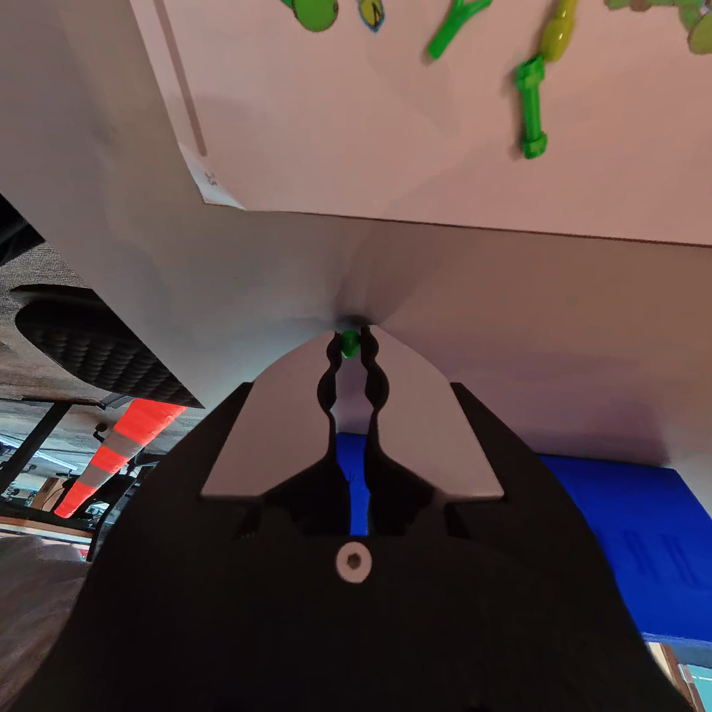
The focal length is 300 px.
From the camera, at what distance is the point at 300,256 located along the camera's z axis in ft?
0.377

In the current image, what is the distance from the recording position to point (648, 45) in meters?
0.064

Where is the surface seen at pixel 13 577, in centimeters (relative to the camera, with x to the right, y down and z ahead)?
(-25.0, 16.1, 21.8)

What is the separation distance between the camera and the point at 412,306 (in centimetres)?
13.0

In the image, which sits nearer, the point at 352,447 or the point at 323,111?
the point at 323,111

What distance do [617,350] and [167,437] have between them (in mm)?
2809

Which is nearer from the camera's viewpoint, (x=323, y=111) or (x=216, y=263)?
(x=323, y=111)

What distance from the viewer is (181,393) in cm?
30.0

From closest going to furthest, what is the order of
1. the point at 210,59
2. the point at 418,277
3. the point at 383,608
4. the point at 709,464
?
the point at 383,608 < the point at 210,59 < the point at 418,277 < the point at 709,464

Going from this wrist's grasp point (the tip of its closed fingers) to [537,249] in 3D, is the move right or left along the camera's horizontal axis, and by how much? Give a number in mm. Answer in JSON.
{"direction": "right", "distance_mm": 64}

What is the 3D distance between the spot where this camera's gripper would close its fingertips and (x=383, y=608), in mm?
110

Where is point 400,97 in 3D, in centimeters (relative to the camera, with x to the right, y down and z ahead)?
(1.1, -6.4, 7.5)

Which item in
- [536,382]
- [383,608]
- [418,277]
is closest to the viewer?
[383,608]

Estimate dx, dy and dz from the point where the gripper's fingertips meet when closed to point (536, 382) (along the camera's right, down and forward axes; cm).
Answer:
(10.0, 2.5, 2.0)

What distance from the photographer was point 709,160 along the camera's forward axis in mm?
78

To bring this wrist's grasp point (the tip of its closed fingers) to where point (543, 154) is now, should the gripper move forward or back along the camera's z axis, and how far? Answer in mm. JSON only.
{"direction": "back", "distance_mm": 62}

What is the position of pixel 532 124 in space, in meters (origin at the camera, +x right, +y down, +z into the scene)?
(0.043, -0.057, 0.073)

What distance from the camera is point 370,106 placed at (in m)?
0.077

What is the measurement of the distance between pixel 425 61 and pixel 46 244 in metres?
1.341

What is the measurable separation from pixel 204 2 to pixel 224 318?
106 mm

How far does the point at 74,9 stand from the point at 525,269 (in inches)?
5.55

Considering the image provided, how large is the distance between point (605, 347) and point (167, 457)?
0.572ft

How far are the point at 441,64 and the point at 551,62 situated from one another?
0.080 ft

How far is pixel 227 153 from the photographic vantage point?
0.088 metres

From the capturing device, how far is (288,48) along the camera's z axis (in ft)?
0.228

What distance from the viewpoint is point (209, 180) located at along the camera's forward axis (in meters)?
0.095

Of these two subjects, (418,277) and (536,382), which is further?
(536,382)
